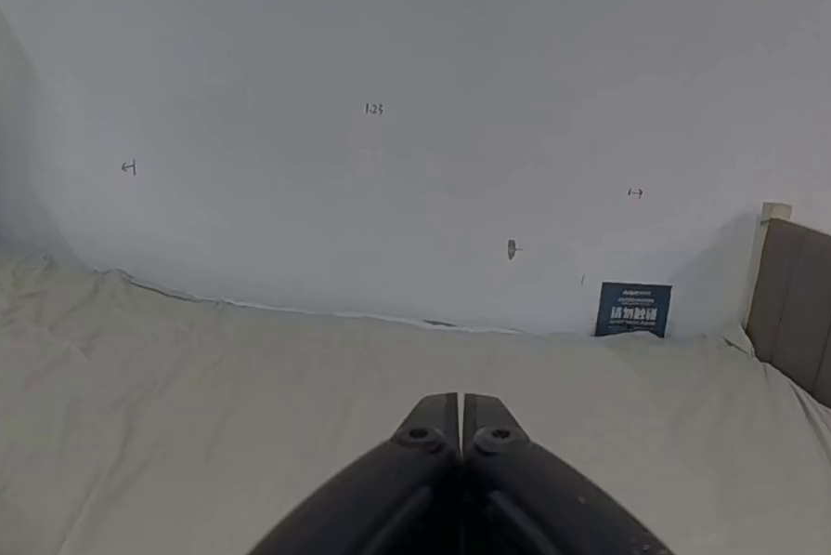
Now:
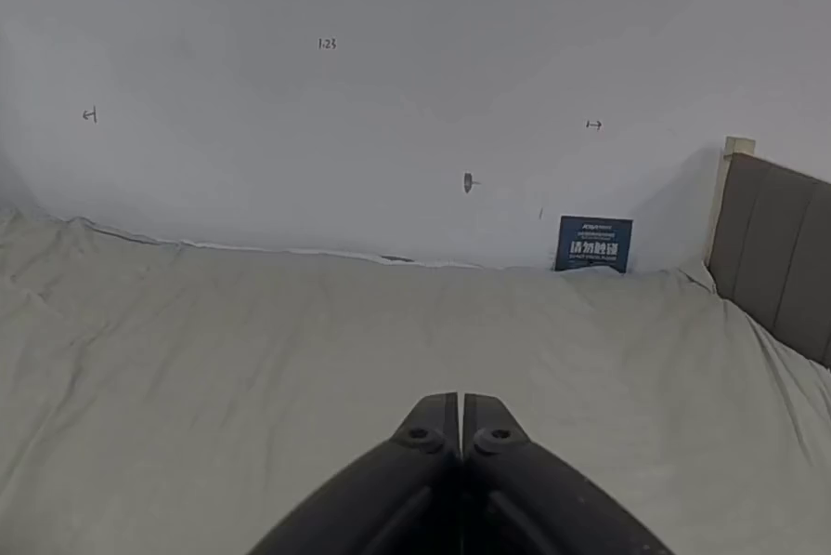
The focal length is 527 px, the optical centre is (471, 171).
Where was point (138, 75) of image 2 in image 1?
[181, 131]
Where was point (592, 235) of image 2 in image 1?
[632, 301]
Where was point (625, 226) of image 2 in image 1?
[664, 291]
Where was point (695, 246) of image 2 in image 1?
[733, 311]
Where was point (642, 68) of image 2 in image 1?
[682, 136]
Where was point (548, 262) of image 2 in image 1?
[589, 328]
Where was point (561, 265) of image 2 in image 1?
[601, 330]
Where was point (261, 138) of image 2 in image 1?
[305, 200]
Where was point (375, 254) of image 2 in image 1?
[416, 318]
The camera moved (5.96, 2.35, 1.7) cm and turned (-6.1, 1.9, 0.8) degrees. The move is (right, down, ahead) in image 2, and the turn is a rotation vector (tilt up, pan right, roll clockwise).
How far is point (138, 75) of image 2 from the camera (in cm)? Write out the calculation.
In image 1: (181, 131)
Lens distortion: too large to triangulate
Depth by eye ≈ 112.1 cm
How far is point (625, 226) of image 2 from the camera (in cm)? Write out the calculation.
In image 1: (664, 291)
Lens distortion: too large to triangulate
Depth by eye ≈ 123.4 cm
